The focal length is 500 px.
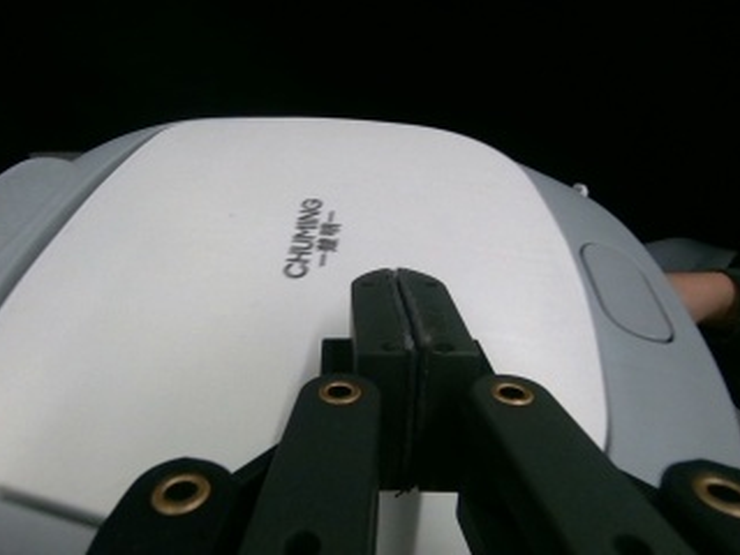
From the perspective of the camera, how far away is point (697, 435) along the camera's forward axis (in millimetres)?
117

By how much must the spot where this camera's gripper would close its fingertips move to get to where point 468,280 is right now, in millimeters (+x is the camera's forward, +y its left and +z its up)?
(28, -22, 7)

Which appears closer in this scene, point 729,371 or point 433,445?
point 433,445

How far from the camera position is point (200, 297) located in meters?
0.13

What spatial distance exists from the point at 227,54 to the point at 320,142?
1.15 metres

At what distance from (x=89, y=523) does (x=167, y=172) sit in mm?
116

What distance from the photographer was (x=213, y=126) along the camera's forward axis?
0.19 metres

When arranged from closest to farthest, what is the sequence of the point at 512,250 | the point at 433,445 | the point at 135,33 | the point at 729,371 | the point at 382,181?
the point at 433,445, the point at 512,250, the point at 382,181, the point at 729,371, the point at 135,33

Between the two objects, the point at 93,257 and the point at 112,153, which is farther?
the point at 112,153

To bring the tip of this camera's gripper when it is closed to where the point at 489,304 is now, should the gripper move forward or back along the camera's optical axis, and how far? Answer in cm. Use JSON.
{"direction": "forward", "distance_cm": 2.2}

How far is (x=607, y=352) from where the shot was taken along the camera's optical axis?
0.13 meters

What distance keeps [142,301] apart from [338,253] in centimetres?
5.4

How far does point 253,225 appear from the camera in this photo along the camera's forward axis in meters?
0.15

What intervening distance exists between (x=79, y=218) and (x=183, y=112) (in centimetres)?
132.4

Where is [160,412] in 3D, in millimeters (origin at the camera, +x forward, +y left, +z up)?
(106, 45, -29)

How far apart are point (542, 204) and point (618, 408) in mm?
78

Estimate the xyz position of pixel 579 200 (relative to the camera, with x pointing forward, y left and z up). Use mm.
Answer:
(191, -78, 29)

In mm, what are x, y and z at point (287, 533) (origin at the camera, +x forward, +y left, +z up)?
(49, 8, -25)

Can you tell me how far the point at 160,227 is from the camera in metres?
0.15

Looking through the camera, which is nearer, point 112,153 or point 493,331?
point 493,331

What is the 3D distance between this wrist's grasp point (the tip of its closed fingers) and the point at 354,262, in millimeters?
30

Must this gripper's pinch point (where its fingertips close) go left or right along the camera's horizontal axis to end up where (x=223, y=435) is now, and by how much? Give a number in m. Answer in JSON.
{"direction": "left", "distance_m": 0.031}

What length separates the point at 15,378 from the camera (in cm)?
10.7

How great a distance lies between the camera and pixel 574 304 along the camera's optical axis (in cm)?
13.9

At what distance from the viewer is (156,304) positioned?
4.99 inches

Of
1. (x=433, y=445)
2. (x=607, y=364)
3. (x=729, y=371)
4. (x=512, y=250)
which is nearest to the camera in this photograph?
(x=433, y=445)

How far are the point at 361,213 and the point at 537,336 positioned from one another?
65mm
